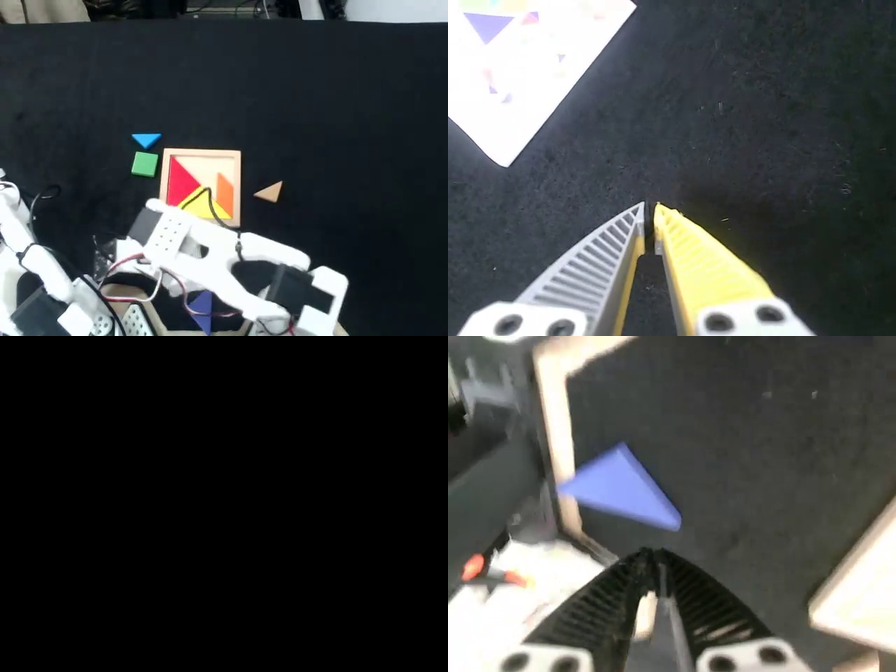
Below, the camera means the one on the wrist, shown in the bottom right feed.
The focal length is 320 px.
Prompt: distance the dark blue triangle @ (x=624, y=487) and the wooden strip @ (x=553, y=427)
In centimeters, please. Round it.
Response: 4

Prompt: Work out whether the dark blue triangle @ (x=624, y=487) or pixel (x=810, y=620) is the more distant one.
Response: pixel (x=810, y=620)

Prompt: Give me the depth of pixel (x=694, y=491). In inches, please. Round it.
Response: 6

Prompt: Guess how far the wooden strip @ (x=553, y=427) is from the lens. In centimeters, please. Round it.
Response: 15

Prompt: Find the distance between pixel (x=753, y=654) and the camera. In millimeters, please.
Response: 75

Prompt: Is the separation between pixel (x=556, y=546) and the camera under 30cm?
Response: Yes

